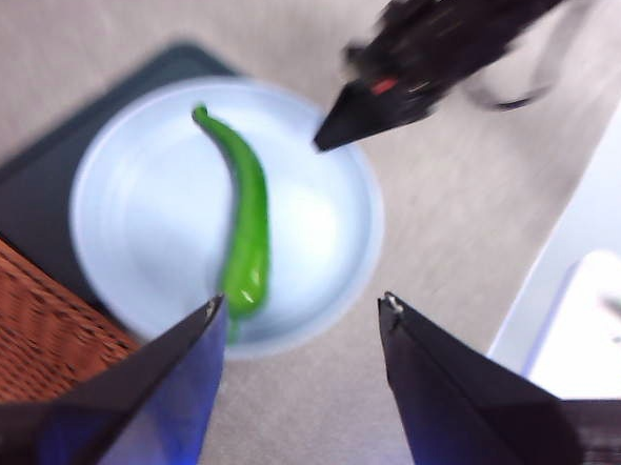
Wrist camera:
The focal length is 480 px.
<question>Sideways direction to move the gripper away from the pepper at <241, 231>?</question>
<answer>right</answer>
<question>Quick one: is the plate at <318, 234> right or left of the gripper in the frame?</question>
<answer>right</answer>
